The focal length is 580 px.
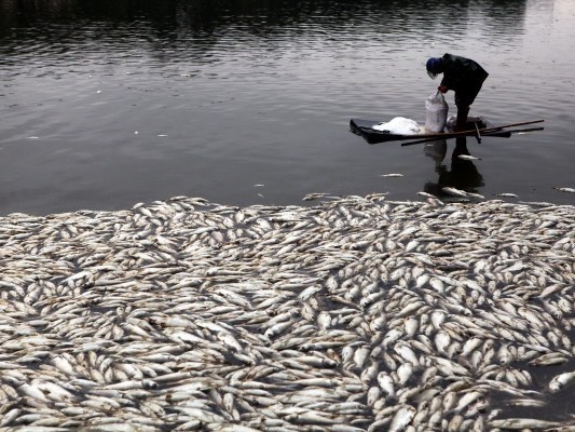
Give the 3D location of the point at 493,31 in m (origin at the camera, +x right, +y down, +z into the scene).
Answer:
(15.94, -14.23, 44.49)

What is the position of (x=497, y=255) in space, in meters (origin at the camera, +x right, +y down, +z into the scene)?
(3.83, 0.72, 10.47)

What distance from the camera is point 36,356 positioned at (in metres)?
7.69

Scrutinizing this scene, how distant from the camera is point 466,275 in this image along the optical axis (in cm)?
988

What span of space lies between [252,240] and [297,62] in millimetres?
22533

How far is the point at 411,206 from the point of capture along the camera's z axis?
1279cm

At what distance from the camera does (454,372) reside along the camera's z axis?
7.42 meters

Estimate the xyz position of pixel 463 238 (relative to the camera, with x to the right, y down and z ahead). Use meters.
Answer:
(3.39, 0.43, 11.08)

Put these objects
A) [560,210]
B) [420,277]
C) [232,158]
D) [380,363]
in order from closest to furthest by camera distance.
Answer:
[380,363] → [420,277] → [560,210] → [232,158]

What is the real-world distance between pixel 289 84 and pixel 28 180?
1424 cm

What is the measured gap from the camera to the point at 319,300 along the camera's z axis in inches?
364

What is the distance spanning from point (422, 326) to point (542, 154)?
417 inches

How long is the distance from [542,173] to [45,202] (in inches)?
497

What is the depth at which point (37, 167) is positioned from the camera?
15.8 meters

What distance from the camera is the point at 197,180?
1491cm

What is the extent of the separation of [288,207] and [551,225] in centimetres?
548

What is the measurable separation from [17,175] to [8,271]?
616cm

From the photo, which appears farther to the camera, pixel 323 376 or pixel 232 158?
pixel 232 158

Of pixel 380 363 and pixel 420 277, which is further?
pixel 420 277

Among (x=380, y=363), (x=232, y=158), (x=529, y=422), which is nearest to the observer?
(x=529, y=422)

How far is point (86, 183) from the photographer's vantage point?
1476cm

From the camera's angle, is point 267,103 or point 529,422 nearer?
point 529,422

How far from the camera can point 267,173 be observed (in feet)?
50.5
